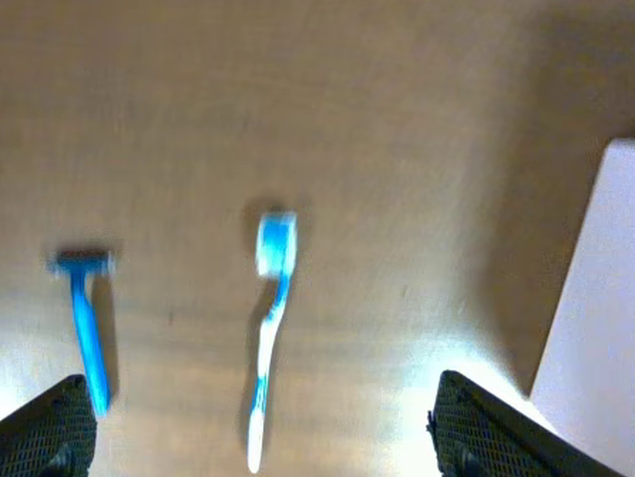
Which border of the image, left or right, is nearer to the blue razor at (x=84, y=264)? left
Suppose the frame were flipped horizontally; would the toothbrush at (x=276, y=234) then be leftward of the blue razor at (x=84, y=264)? yes
